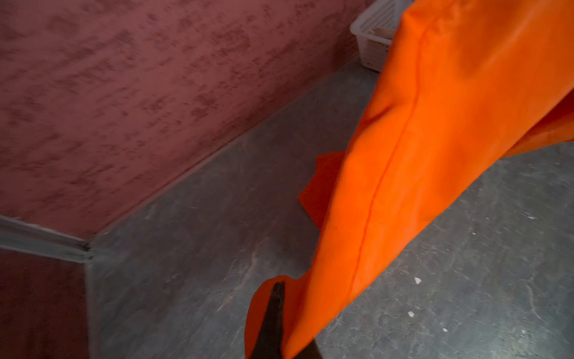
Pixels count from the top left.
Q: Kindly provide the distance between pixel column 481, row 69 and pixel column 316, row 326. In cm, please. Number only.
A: 10.8
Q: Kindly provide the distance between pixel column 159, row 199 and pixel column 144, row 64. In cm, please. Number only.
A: 28.6
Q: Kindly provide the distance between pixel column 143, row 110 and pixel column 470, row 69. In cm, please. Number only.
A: 48.8
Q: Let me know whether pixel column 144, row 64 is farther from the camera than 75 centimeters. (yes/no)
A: no
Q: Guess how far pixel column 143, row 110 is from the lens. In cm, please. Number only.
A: 40.2
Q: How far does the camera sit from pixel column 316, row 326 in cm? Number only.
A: 6.7
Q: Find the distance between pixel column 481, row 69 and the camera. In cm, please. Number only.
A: 7.8
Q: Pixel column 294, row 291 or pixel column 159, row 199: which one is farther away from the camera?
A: pixel column 159, row 199
